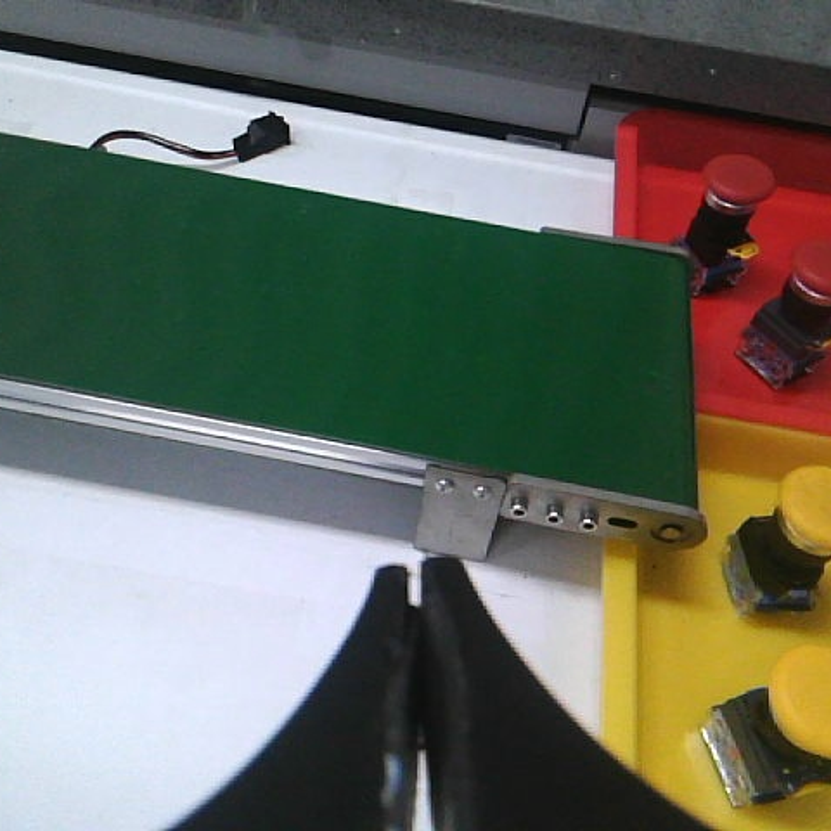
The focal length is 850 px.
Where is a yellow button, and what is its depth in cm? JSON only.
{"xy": [826, 705], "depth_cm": 28.6}
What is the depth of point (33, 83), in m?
0.590
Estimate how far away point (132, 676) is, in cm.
35.0
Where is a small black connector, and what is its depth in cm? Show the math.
Location: (269, 130)
Edge pixels: (233, 146), (288, 125)
Size in the image = sqrt((288 - 233)**2 + (146 - 125)**2) = 59 px
Real size ~ 3.9 cm
Distance = focal length * real size / size in the image = 850 * 3.9 / 59 = 56.2 cm
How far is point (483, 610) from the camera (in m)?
0.096
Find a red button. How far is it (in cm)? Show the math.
Location: (738, 177)
Edge pixels: (707, 180), (774, 180)
Size in the image = 774 - 707 = 67 px
Real size ~ 3.5 cm
Distance = focal length * real size / size in the image = 850 * 3.5 / 67 = 44.4 cm
